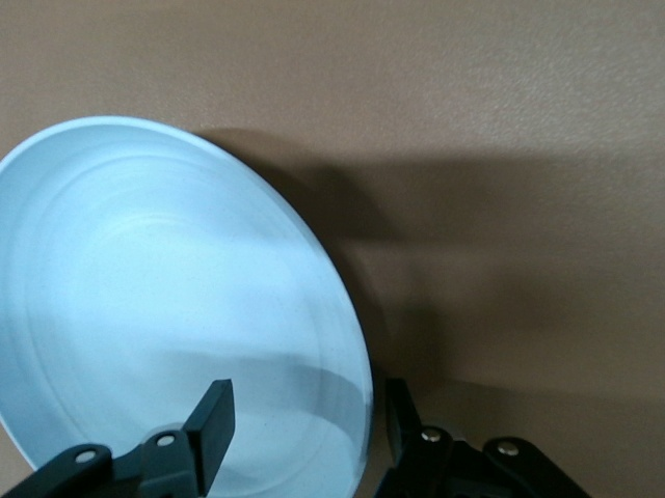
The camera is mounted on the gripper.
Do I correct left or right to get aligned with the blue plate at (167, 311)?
left
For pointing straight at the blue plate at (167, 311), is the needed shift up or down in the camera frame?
up
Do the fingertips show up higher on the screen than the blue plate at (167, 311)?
no
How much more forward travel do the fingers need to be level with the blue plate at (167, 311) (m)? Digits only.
0.026
